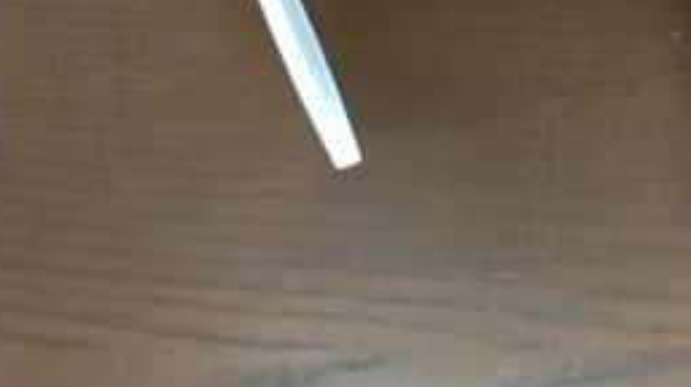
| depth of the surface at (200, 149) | 27.9 cm |
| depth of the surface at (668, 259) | 26.4 cm |
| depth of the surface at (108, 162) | 28.2 cm |
